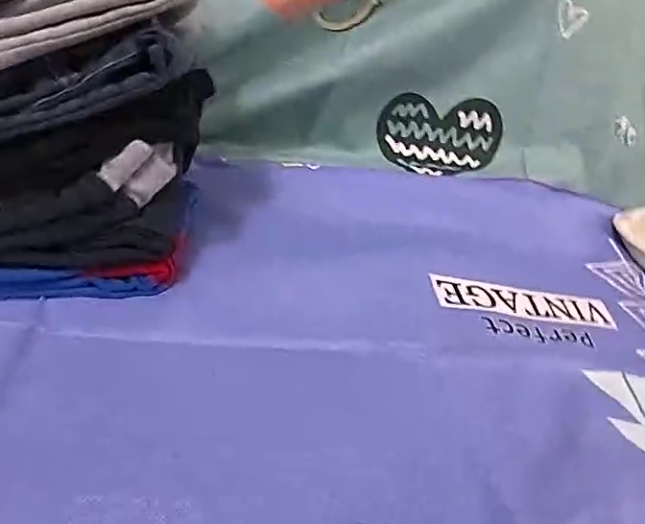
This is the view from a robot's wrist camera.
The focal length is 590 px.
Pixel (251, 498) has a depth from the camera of 23.5 centimeters.
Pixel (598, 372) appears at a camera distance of 39.5 centimeters.
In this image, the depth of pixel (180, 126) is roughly 34.7 centimeters.
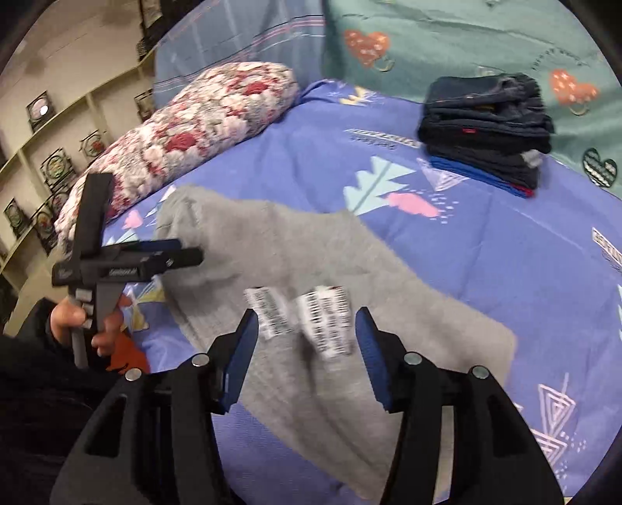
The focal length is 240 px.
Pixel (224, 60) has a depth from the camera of 75.6 centimeters.
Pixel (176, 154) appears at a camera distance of 49.3 centimeters.
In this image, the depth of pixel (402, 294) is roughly 22.0 centimeters.
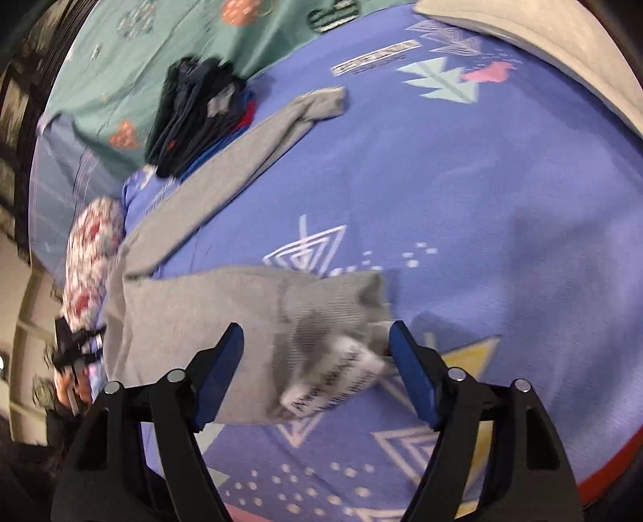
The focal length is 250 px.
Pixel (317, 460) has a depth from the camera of 10.8 centimeters.
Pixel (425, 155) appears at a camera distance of 19.6 centimeters.
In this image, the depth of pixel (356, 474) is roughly 9.3 centimeters.
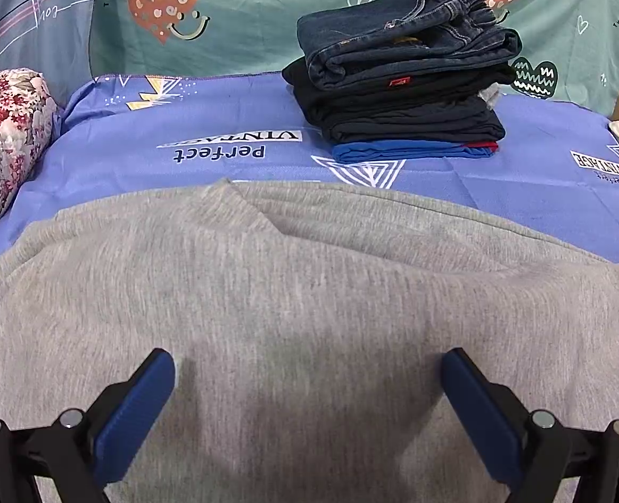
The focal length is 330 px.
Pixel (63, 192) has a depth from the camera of 32.5 centimeters.
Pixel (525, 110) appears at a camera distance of 44.8 centimeters.
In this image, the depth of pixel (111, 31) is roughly 44.0 centimeters.
